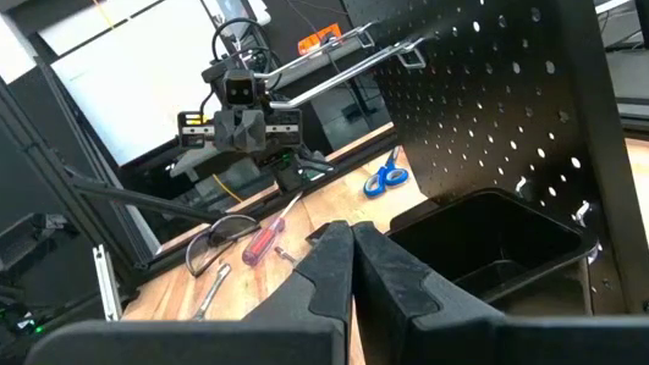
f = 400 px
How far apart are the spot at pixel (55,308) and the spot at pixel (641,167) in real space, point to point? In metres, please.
0.990

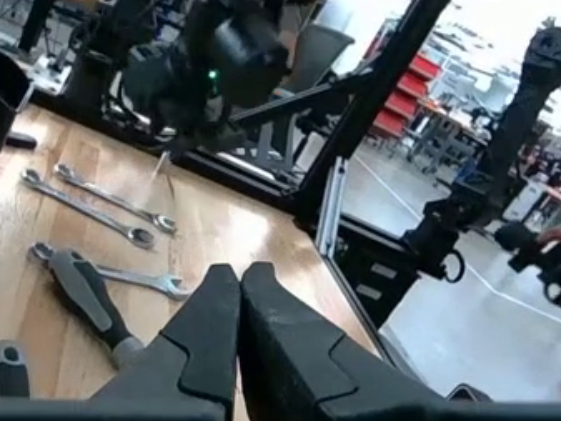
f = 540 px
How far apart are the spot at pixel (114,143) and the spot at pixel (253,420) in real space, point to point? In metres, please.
0.666

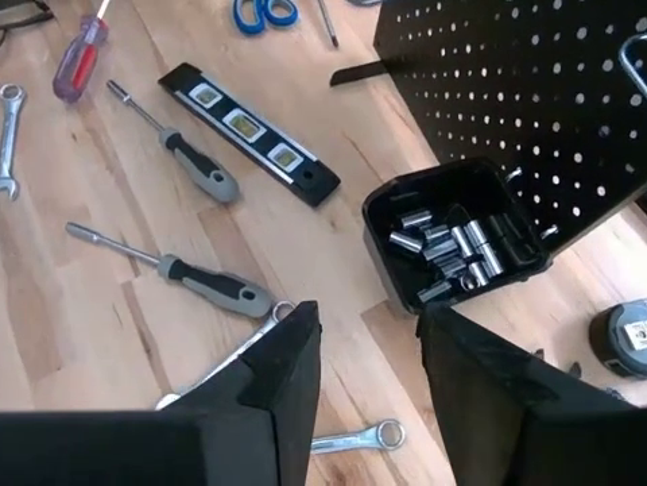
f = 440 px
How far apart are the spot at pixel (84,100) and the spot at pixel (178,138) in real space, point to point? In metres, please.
0.131

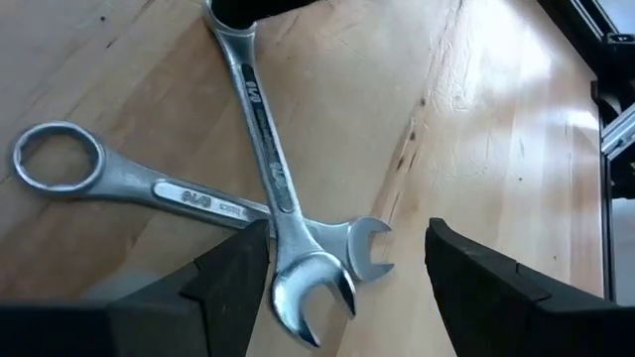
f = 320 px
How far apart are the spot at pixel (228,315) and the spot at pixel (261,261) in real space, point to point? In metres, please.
0.025

